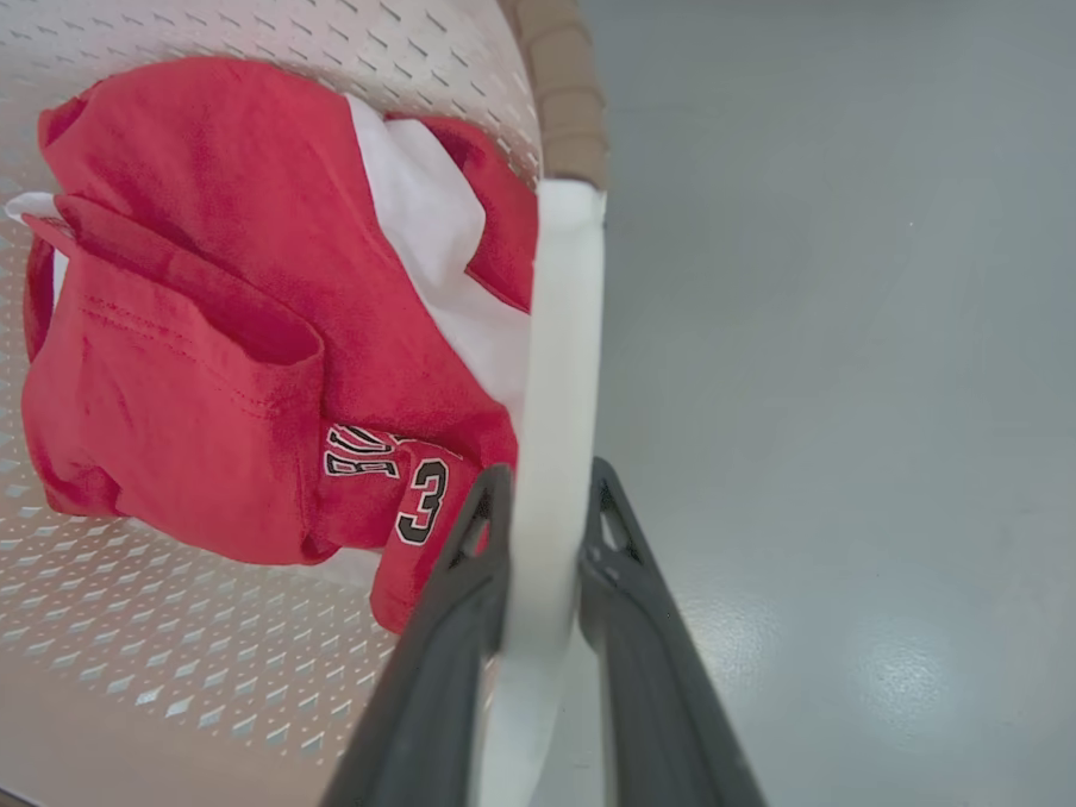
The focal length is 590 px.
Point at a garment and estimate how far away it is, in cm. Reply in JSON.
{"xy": [277, 344], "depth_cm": 16.8}
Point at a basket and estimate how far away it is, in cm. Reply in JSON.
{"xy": [39, 660], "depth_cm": 19.4}
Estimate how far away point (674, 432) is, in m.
0.289
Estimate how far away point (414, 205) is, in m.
0.155
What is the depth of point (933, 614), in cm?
26.6
